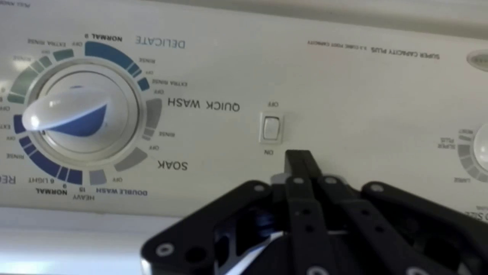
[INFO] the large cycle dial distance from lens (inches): 5.9
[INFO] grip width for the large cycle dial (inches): 2.6
